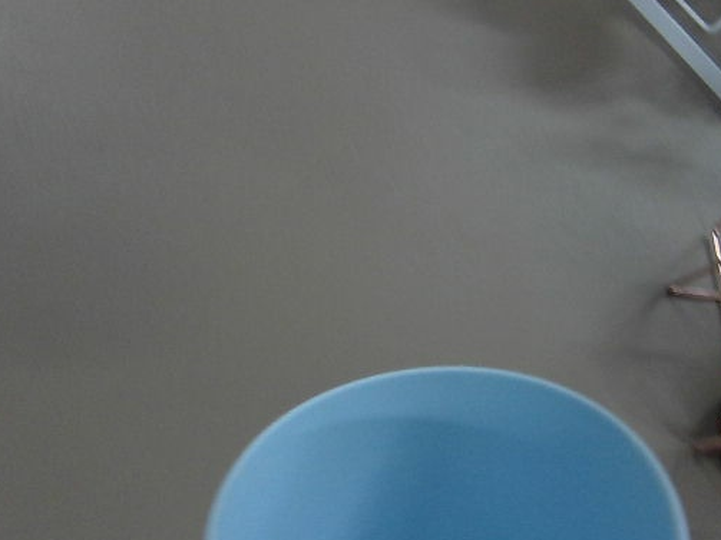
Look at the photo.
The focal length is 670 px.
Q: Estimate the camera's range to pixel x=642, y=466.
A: I'd say 14.8 cm.
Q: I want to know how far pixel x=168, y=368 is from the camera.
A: Pixel x=168, y=368 sits about 31.9 cm away.
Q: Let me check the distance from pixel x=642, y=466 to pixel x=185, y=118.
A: Estimated: 30.8 cm.
